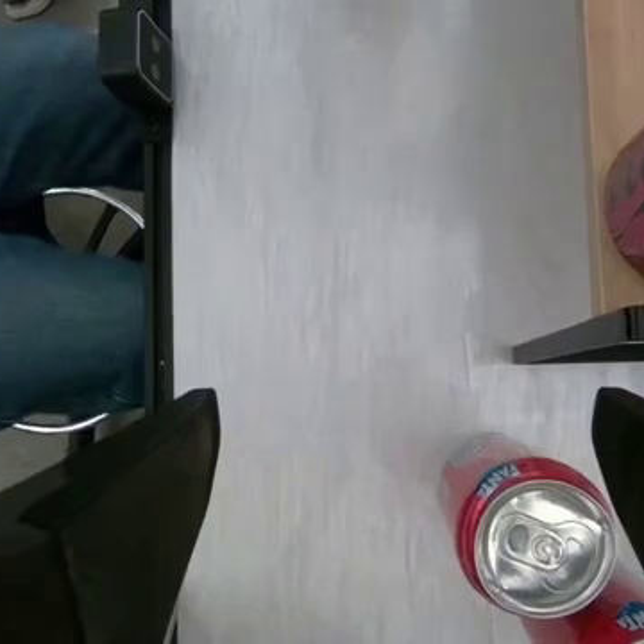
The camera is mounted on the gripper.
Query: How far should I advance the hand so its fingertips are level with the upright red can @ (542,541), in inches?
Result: 3.4
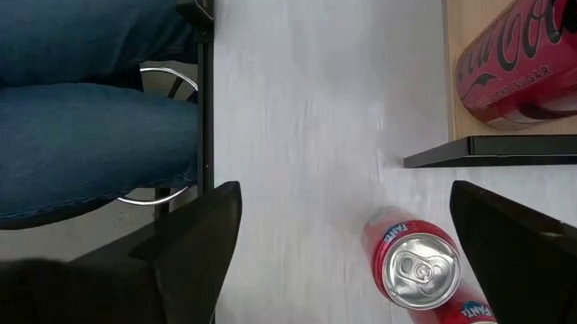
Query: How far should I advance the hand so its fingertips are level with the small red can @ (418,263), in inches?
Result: 3.4
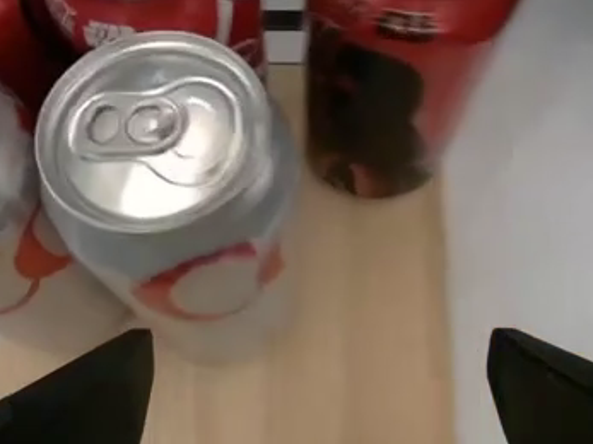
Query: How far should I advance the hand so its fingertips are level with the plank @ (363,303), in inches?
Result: 4.7
